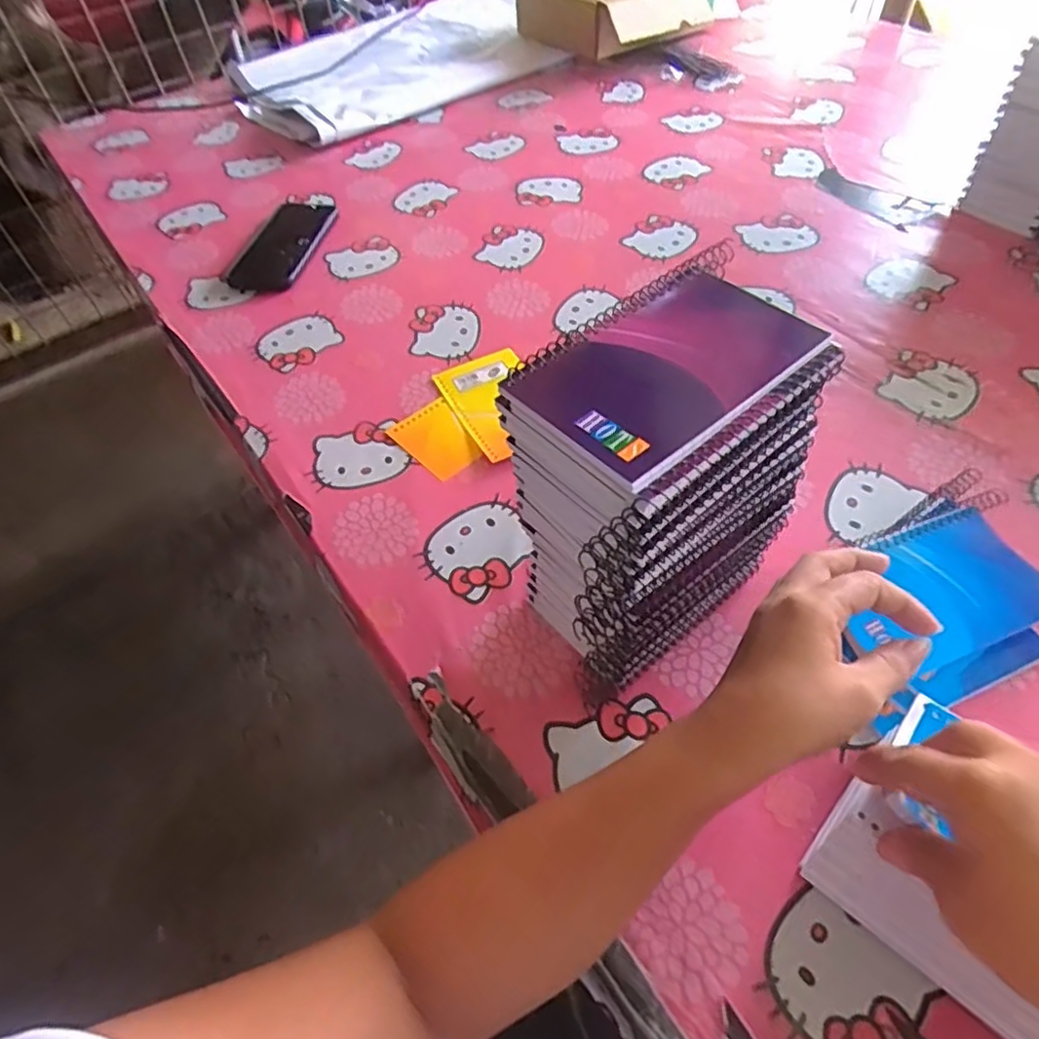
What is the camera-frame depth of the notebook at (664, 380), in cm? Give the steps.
Edge pixels: (498, 403), (830, 337)
True size across the line of sight ≈ 15.5 cm
Size in pixels = √((830 - 498)² + (403 - 337)²) = 338 px
Focal length ≈ 650 px
Distance = focal length × true size / size in pixels = 650 × 15.5 / 338 = 29.8 cm
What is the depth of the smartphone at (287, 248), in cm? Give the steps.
Edge pixels: (319, 202), (246, 293)
True size across the line of sight ≈ 13.3 cm
Size in pixels = √((319 - 246)² + (293 - 202)²) = 117 px
Distance = focal length × true size / size in pixels = 650 × 13.3 / 117 = 73.9 cm
